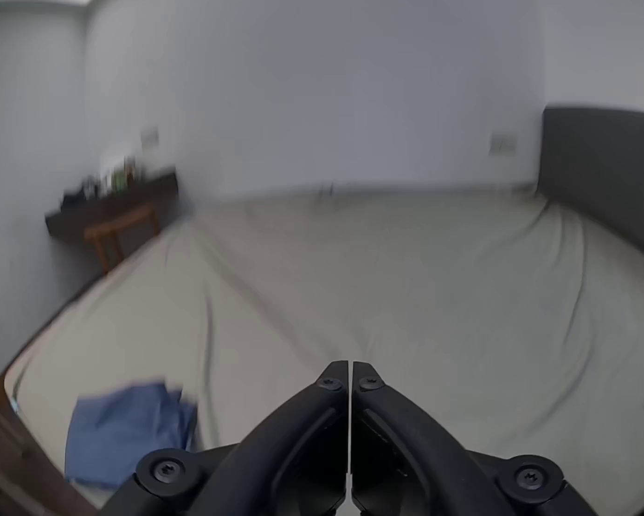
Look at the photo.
which is deeper the point at (x=203, y=277) or the point at (x=240, y=416)
Reply in plain English.
The point at (x=203, y=277) lies farther out.
Which is more close to camera, the point at (x=421, y=282) or the point at (x=470, y=123)? Reply in plain English.
The point at (x=421, y=282) sits closer.
How much distance separates the camera from the point at (x=524, y=201)? Reply in plain English.
I'd say 99.9 centimetres.
What's the depth to the point at (x=445, y=69)? Reply in plain English.
Estimated at 101.2 centimetres.
I'd like the distance from the camera to the point at (x=157, y=85). Reply in plain English.
125.2 centimetres.
How far are the point at (x=421, y=282) and the point at (x=445, y=69) from each other? Reply in plain English.
roughly 117.3 centimetres
